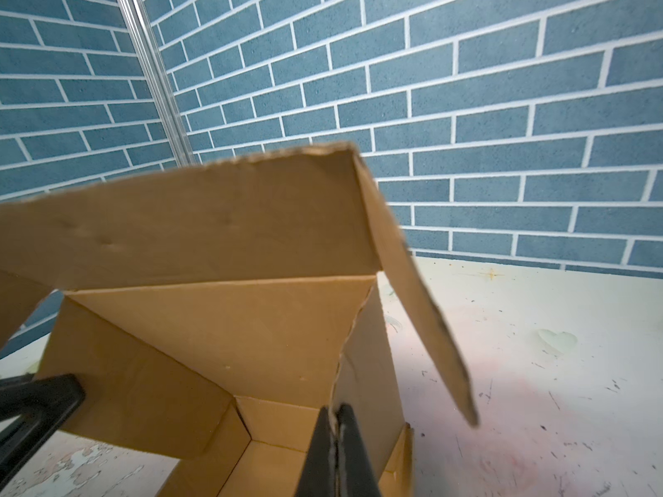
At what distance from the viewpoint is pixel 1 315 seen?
118 mm

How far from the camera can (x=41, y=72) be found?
51.5 centimetres

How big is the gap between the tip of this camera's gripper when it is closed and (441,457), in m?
0.18

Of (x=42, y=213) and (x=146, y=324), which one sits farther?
(x=146, y=324)

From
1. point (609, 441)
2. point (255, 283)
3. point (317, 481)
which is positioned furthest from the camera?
point (609, 441)

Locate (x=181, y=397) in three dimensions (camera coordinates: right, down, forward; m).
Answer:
(-0.098, 0.091, 0.180)

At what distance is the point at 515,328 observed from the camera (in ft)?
1.06

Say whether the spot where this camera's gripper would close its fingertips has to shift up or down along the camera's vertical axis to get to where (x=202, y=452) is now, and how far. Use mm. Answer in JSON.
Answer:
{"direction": "down", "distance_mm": 85}

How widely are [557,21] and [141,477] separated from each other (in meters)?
0.60

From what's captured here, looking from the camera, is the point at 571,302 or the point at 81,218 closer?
the point at 81,218

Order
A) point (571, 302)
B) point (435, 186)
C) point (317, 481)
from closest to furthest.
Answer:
point (317, 481), point (571, 302), point (435, 186)

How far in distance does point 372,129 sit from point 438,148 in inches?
4.41

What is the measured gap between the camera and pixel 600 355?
27.3 cm

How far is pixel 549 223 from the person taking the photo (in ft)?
1.31

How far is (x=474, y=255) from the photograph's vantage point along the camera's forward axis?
0.47 metres

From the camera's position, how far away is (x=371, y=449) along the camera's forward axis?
0.11m

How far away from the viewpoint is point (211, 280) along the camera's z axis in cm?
10.8

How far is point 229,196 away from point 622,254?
51.1 centimetres

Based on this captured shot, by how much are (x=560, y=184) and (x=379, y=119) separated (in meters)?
0.27

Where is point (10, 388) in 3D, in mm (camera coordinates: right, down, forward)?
(-129, 53, 111)

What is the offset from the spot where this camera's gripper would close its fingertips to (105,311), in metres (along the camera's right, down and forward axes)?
(-0.111, -0.025, 0.045)

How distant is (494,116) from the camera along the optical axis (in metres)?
0.38

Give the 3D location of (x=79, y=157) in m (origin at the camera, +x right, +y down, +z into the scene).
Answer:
(-0.496, -0.168, 0.561)

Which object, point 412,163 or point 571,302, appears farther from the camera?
point 412,163

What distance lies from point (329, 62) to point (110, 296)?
1.528 ft

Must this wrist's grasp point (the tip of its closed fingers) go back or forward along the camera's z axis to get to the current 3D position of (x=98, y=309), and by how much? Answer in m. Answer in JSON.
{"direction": "forward", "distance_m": 0.044}

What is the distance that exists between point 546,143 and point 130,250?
1.501 ft
